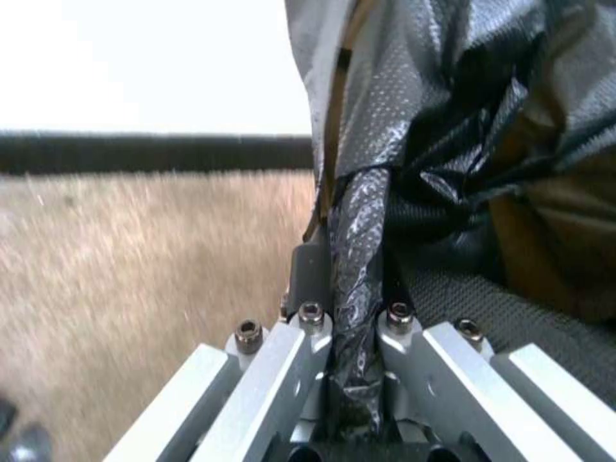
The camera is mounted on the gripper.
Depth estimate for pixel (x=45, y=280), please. approx. 13.2 in
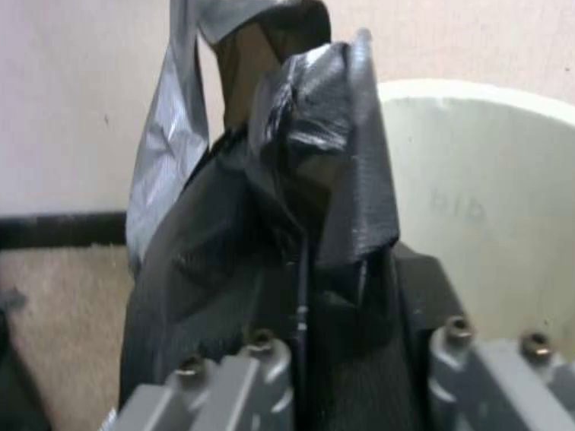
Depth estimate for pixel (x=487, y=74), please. approx. 13.8 in
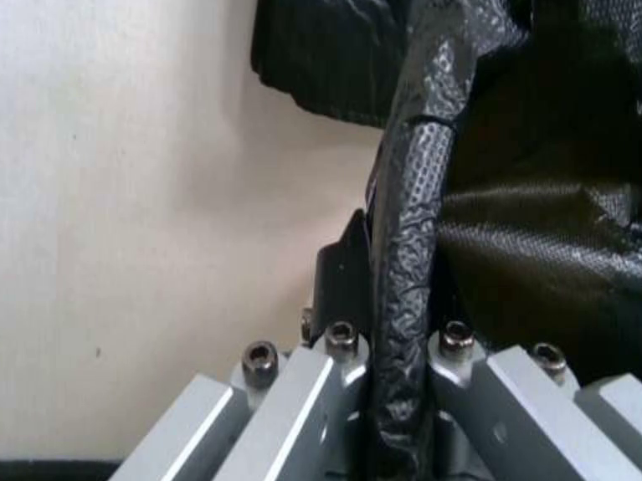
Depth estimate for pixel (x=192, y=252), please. approx. 13.6 in
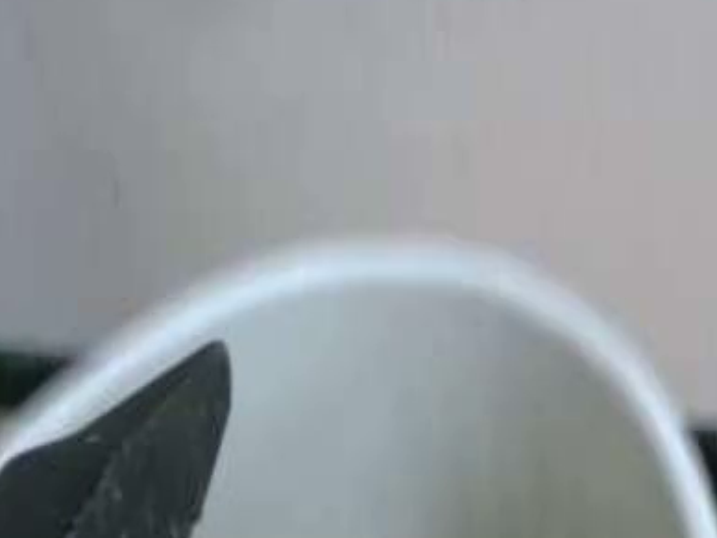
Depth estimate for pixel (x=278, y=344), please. approx. 14.1 in
